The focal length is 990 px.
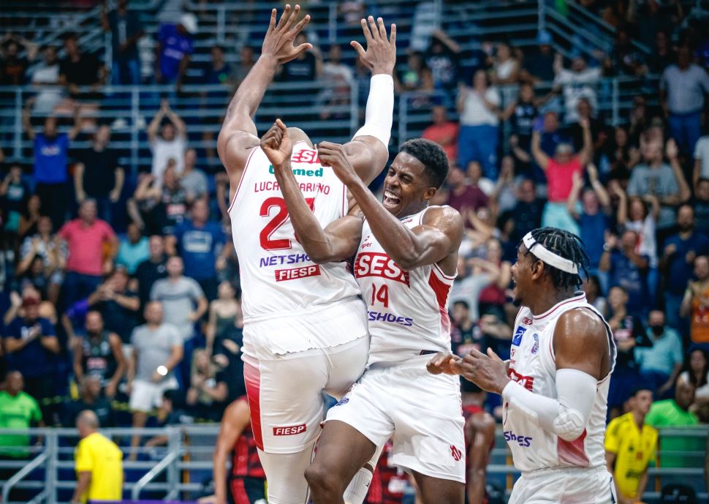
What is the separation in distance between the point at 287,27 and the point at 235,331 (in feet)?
24.8

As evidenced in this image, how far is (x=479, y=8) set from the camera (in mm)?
20109

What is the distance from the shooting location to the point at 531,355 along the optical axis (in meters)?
5.65

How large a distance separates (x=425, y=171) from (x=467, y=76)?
40.7ft

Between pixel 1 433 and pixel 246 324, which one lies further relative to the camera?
pixel 1 433

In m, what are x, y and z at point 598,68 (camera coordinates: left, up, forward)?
(-4.37, 3.29, 17.66)

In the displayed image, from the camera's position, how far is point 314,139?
1922cm

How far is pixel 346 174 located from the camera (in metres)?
5.65

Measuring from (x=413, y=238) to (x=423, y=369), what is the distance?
0.86 metres

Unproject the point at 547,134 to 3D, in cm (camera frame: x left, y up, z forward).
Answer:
(-316, 193, 1616)

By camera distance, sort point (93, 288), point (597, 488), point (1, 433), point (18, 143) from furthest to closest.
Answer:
point (18, 143) → point (93, 288) → point (1, 433) → point (597, 488)

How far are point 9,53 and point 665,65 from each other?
12580mm

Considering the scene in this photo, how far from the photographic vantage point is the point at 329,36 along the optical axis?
20688mm

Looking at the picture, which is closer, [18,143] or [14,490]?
[14,490]

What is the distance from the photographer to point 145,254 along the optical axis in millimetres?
16469

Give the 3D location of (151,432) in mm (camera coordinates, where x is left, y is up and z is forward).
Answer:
(2607, -2320, 12664)

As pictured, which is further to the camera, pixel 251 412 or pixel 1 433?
pixel 1 433

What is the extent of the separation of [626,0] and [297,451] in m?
14.3

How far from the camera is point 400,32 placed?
20344 millimetres

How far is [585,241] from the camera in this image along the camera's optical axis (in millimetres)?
14945

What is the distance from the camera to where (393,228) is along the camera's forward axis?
5707 millimetres

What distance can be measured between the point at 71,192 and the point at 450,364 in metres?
13.8

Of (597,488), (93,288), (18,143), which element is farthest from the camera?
(18,143)
